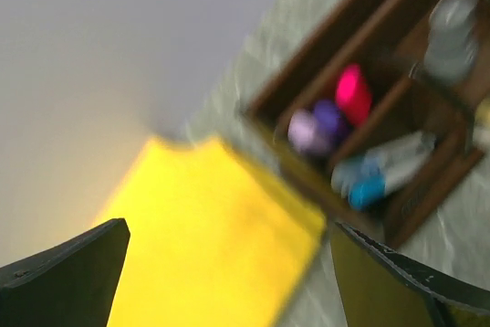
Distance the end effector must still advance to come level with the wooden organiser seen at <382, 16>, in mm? Still 184mm.
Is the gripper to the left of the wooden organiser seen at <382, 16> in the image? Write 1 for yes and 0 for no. 1
